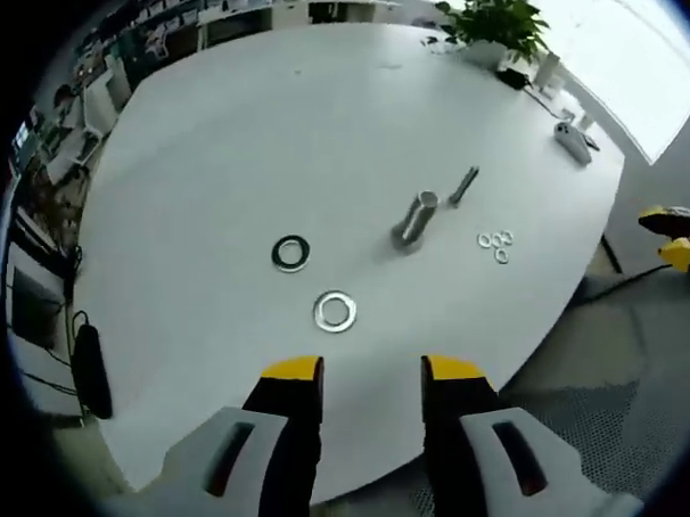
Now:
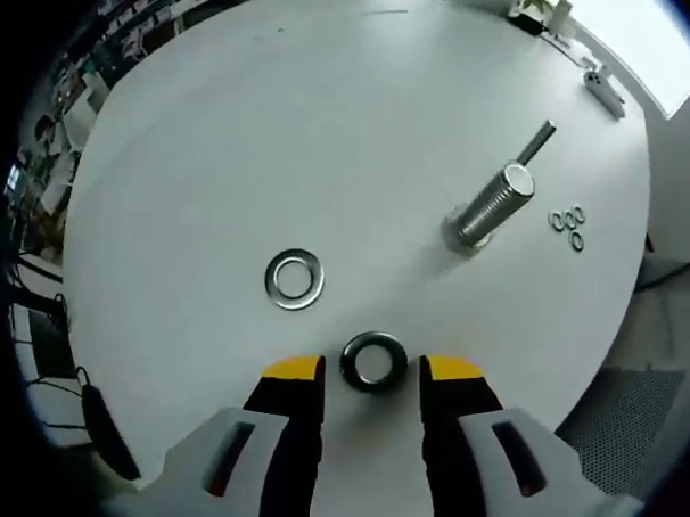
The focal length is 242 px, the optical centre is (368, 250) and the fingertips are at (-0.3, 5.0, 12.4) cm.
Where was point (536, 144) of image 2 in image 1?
[467, 182]
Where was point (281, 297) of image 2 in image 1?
[281, 264]
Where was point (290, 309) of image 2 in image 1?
[286, 271]
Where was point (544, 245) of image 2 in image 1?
[470, 256]
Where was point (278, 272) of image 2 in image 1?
[281, 249]
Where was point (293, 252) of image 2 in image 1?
[293, 237]
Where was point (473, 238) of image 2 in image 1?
[408, 240]
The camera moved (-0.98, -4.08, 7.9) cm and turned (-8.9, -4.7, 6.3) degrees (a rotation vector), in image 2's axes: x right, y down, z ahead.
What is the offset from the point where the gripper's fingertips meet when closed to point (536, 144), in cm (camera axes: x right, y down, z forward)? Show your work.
Match in image 1: (467, 182)
Lens distortion: too large to triangulate
Estimated depth ≈ 13.2 cm
Right of the camera ≈ 12.3 cm
Down from the camera ≈ -7.8 cm
Offset = (right, down, depth) - fingertips = (12.3, -7.8, 13.2) - (-0.3, 5.0, 12.4) = (12.6, -12.8, 0.8) cm
Between the fingers? no
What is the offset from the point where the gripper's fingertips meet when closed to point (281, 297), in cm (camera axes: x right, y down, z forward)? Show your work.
Match in image 1: (281, 264)
Lens distortion: small
Without the rotation = (281, 264) rotated by (8.9, 4.7, -6.3) degrees = (303, 235)
Shift in y = 235 - 297 = -62 px
Pixels from centre = 235 - 250 = -15 px
Depth = (focal length · move down - pixels from centre · move ahead) / shift = (242 · (-4.08) - (-15) · 7.9) / (-62) = (-987.36 - (-118.5)) / (-62) = -868.86 / (-62) = 14.0 cm
Right of the camera ≈ -5.3 cm
Down from the camera ≈ 2.9 cm
Offset = (right, down, depth) - fingertips = (-5.3, 2.9, 14.0) - (-0.3, 5.0, 12.4) = (-5.0, -2.1, 1.6) cm
Between the fingers? no
